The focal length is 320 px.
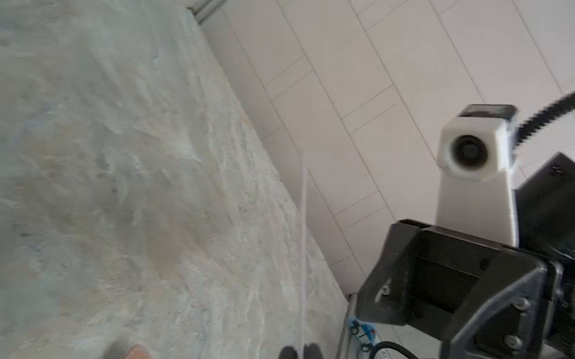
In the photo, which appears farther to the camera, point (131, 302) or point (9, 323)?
point (131, 302)

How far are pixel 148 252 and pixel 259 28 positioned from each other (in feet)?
1.88

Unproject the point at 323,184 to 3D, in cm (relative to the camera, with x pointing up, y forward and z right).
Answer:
(-1.2, 72.5, 8.3)

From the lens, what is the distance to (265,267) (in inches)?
17.87

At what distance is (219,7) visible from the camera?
0.73 meters

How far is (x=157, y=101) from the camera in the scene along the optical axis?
1.374 ft

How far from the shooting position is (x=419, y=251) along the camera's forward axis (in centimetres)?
20.6

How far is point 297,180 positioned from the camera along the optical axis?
29.11 inches

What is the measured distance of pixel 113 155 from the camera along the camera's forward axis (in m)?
0.31

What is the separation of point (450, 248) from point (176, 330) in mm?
237

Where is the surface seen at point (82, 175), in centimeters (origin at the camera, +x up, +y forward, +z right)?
(0.3, 27.5, -17.3)

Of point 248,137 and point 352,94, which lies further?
point 352,94

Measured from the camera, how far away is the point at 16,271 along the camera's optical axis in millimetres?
207

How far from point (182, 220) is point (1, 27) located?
0.22m

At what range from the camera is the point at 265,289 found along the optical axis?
16.93 inches

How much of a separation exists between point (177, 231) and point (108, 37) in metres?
0.24

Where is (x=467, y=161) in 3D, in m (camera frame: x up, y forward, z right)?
(0.010, 0.187, 0.109)

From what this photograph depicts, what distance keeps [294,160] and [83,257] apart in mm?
527

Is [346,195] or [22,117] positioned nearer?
[22,117]

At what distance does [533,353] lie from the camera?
174 millimetres

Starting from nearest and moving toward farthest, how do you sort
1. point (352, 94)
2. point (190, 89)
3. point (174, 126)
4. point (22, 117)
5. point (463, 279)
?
point (463, 279)
point (22, 117)
point (174, 126)
point (190, 89)
point (352, 94)

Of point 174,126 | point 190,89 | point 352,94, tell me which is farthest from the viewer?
point 352,94

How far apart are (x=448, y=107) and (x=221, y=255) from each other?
0.53 m
